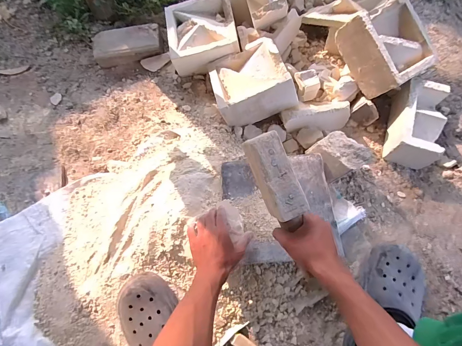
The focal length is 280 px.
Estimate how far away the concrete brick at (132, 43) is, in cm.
91.6
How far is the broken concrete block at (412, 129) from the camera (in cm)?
72.9
